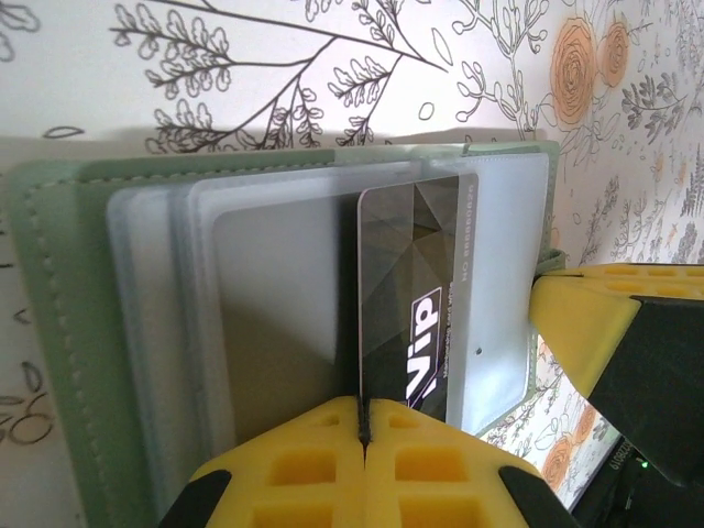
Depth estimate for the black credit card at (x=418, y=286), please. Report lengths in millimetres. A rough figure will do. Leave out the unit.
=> 102
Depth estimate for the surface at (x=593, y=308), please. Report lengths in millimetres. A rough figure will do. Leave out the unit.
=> 130
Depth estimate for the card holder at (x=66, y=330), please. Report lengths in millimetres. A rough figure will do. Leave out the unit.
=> 64
